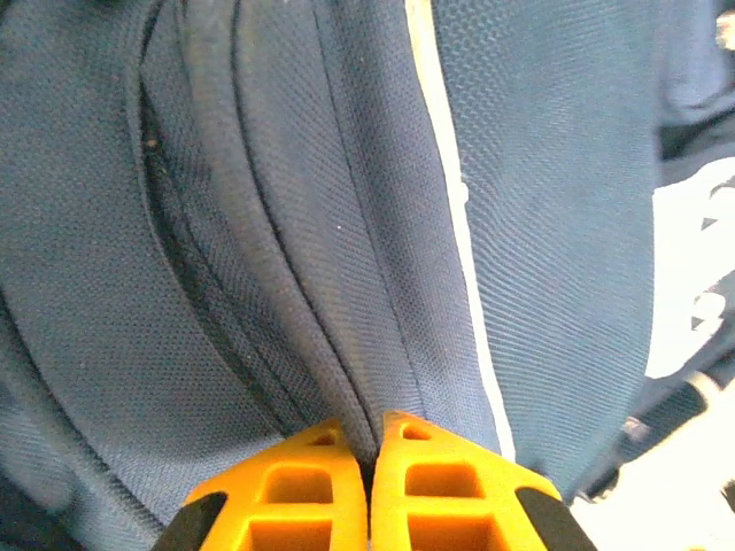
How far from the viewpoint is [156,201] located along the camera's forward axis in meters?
0.09

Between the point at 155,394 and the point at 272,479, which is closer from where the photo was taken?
the point at 272,479

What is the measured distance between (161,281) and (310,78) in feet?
0.16

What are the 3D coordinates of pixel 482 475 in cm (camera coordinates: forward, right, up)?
(6.6, 1.8, -3.0)

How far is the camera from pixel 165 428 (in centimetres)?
9.7

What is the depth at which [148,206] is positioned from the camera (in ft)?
0.28

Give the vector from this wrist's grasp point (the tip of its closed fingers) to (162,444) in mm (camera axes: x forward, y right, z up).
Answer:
(4, -45, -4)

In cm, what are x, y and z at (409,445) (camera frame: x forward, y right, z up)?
(7.6, 0.8, -2.9)

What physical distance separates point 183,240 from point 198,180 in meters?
0.01

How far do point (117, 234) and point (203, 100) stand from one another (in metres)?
0.04

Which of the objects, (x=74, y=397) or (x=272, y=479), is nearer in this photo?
(x=272, y=479)

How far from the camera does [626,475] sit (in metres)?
0.26

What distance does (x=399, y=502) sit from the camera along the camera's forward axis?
0.06 meters

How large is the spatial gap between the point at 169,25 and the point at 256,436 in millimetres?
82

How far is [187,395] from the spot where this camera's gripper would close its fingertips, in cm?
3.9

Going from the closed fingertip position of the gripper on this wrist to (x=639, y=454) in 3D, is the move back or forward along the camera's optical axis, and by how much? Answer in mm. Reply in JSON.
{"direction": "forward", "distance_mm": 167}

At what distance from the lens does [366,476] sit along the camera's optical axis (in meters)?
0.07

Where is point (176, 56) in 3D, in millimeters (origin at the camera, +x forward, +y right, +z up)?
(75, -32, 37)

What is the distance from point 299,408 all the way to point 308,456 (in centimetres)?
2.3

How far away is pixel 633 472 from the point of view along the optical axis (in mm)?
262

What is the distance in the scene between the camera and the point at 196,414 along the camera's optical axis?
9.6 centimetres

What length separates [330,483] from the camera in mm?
73

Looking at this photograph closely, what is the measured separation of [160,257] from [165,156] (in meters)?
0.02

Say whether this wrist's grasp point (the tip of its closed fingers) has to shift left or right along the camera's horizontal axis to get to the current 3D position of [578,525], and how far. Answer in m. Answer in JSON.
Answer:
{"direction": "right", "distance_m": 0.026}
